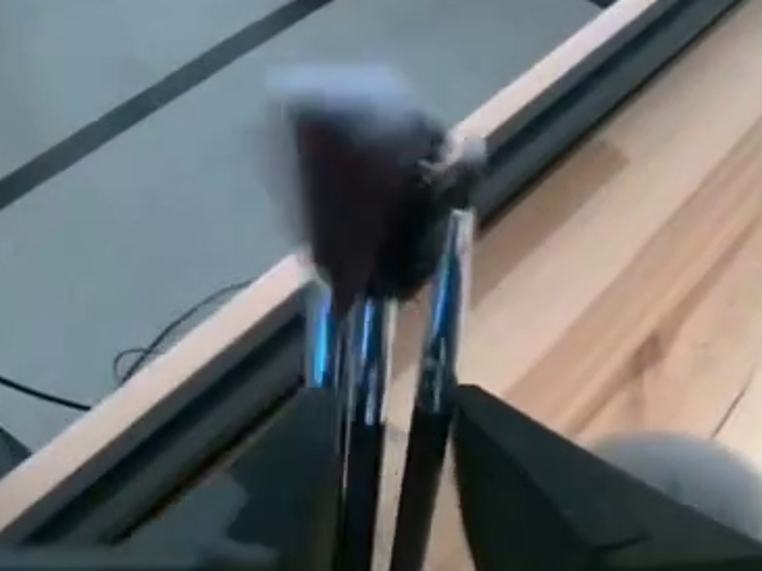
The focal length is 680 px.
<question>What's the distance from my viewpoint to the dark bristle tuft at (x=359, y=184)? Round it.</question>
<answer>0.09 m</answer>
<question>To line the hand up with the dark bristle tuft at (x=359, y=184), how far left or right, and how far up or down? Round it.</question>
<answer>left 0.01 m, up 0.04 m</answer>
